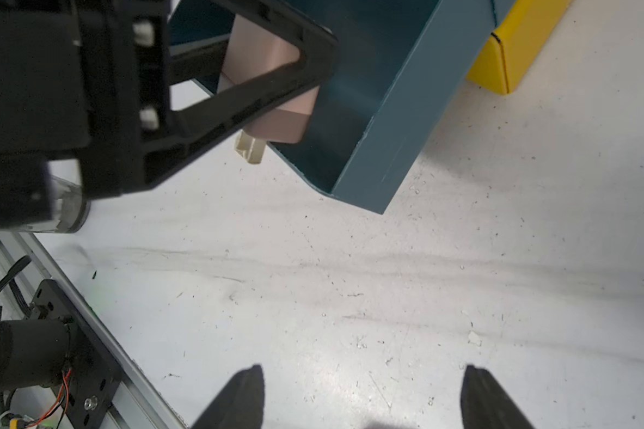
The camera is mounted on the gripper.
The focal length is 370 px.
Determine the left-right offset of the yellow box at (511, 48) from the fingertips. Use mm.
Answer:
92 mm right
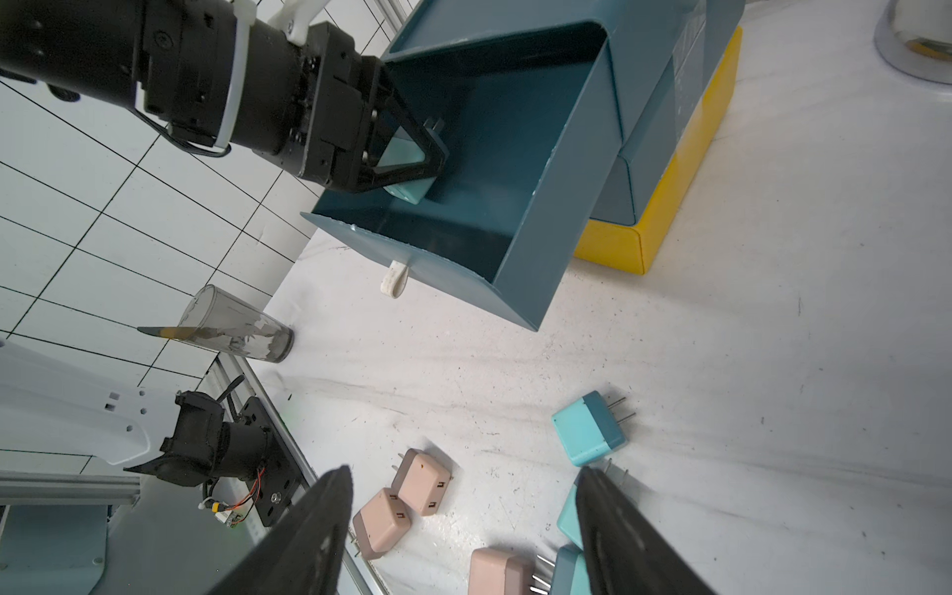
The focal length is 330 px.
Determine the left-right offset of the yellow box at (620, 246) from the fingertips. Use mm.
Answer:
132 mm right
